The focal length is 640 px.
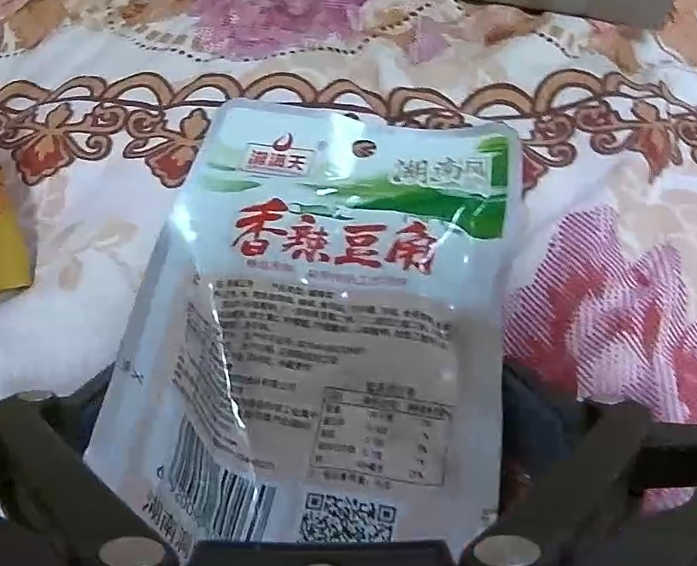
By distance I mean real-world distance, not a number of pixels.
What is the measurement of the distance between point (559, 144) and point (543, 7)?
7.0 centimetres

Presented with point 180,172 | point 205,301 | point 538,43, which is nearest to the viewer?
point 205,301

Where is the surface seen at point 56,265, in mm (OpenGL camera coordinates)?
(-82, 4, -166)

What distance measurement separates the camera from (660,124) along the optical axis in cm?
19.0

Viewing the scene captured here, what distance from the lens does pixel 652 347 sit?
144mm

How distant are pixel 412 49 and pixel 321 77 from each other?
3.4 cm

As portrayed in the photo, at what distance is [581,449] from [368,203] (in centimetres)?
10.8

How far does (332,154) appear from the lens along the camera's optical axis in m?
0.187

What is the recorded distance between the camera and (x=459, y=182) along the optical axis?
6.98 inches

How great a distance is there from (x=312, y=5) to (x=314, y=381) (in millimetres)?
153

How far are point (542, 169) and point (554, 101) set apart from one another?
0.033m

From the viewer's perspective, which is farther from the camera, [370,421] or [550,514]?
[370,421]

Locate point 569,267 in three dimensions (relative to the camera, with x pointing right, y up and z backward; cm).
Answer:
(5.7, 0.3, -15.7)

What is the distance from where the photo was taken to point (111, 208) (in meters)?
0.178

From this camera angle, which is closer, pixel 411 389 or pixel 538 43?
pixel 411 389

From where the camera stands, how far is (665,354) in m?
0.143

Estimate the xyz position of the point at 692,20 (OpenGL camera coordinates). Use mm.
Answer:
(152, 110, -232)

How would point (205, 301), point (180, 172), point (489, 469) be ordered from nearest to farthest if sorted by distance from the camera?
point (489, 469) → point (205, 301) → point (180, 172)

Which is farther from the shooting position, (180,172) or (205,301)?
(180,172)

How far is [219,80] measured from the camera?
0.681 ft

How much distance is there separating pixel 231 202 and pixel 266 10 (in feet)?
0.307

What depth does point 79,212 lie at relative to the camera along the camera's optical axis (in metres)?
0.177

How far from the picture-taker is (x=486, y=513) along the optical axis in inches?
4.72
